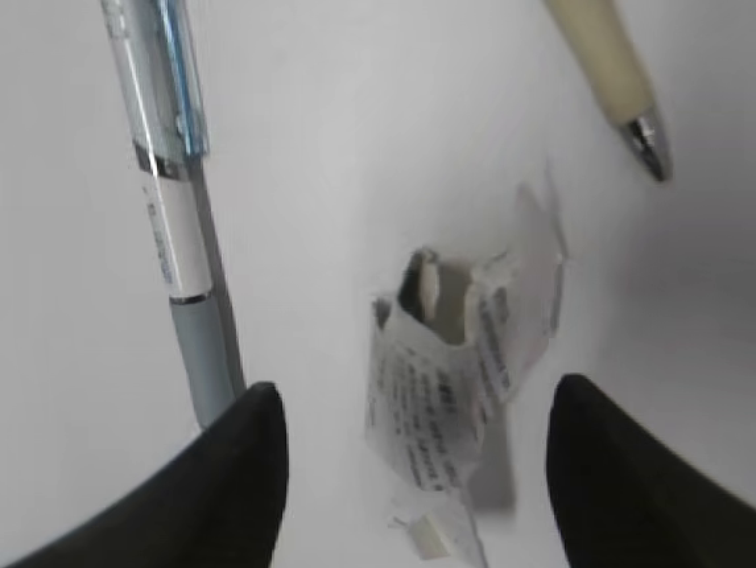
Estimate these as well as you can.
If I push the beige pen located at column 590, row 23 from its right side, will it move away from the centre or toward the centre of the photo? toward the centre
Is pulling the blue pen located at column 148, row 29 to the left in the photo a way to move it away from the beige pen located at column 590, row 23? yes
